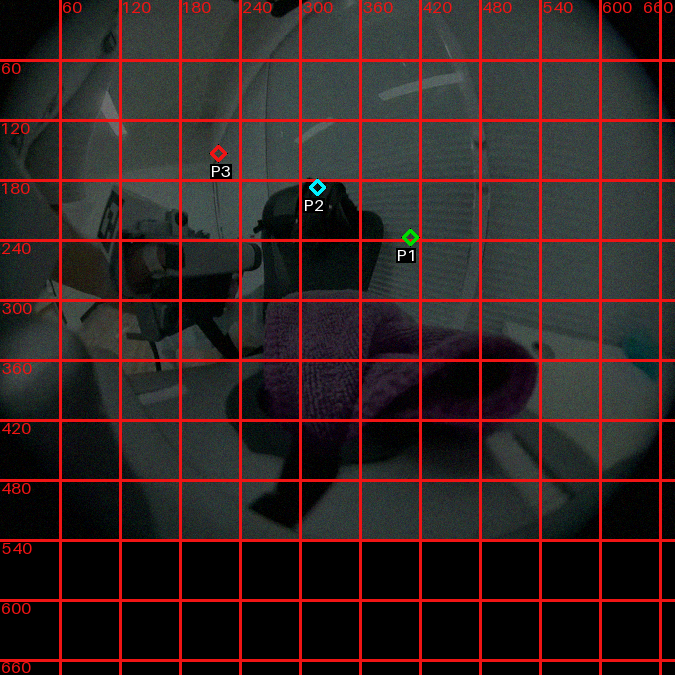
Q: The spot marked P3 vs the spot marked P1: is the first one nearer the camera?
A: no
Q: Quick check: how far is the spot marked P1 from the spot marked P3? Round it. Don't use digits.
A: eleven feet
